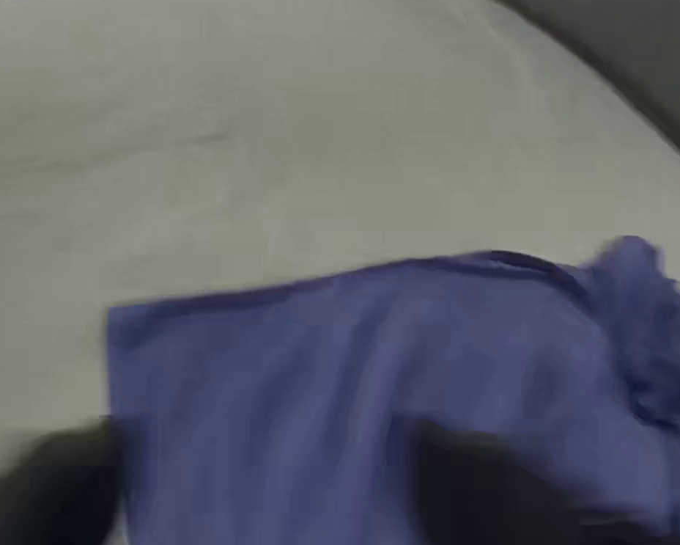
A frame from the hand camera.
Quick check: how far is the surface at (556, 96) from the surface at (180, 221)?
About 735 millimeters.
Quick check: how far is the surface at (618, 314) from the surface at (108, 88)?
About 621 millimeters.
Quick check: how far is the surface at (311, 275) from the surface at (28, 26)?
About 664 millimeters.
What's the camera's distance to the surface at (556, 96)?
About 702 millimeters.
